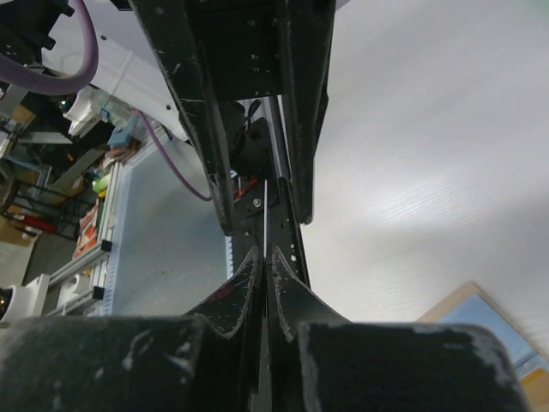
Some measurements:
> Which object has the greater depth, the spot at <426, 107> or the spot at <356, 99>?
spot at <356, 99>
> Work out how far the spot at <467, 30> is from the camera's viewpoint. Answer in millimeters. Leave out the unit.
437
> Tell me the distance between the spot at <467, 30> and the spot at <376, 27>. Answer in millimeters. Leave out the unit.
155
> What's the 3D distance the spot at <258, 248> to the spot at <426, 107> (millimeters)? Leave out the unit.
303
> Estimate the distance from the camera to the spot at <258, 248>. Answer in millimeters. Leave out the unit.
512
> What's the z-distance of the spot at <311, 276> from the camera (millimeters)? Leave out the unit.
442
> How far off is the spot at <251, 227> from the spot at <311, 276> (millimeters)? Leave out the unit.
140
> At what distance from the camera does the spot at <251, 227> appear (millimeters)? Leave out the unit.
536
